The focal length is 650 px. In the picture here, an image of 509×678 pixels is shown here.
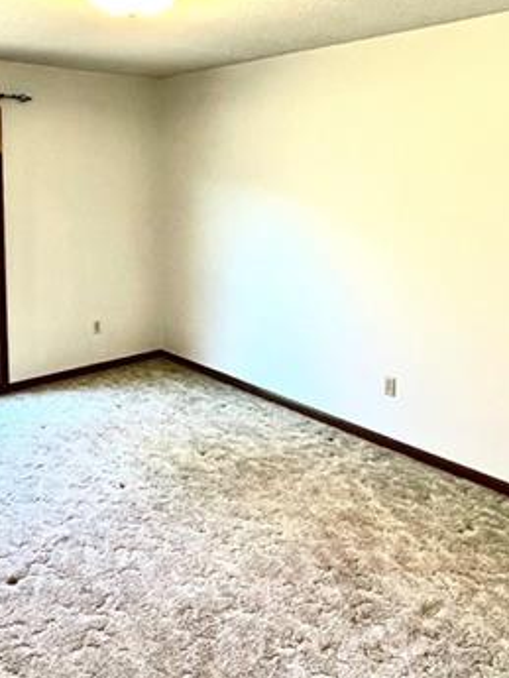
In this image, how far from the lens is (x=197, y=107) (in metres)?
4.73

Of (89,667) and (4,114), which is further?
(4,114)

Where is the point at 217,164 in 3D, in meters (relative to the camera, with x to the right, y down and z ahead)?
(-0.29, -1.32, 4.69)

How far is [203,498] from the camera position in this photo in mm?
3381

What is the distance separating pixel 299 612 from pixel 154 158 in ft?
12.1

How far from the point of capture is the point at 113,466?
3634 mm

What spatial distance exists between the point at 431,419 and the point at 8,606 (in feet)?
7.76

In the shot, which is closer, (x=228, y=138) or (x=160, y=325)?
(x=228, y=138)

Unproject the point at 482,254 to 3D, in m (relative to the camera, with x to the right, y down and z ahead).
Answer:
(1.14, -0.46, 3.43)

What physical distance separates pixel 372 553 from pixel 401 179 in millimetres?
1933

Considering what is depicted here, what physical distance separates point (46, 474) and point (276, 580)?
140 cm

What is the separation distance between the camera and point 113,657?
2.30 m

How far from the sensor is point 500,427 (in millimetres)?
3553

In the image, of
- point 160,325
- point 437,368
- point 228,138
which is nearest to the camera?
point 437,368

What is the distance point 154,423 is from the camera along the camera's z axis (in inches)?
167

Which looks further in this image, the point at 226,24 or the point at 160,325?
the point at 160,325

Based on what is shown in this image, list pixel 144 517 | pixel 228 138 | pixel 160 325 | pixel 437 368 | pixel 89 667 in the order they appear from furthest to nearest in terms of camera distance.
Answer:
pixel 160 325 → pixel 228 138 → pixel 437 368 → pixel 144 517 → pixel 89 667

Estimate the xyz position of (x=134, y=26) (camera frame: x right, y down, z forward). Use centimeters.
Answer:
(-63, -165, 314)

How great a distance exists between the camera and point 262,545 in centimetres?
301

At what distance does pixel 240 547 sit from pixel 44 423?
1.75 m

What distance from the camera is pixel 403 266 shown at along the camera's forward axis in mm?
3750

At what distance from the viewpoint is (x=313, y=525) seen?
3.20 m

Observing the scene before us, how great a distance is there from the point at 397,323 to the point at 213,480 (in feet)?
4.46
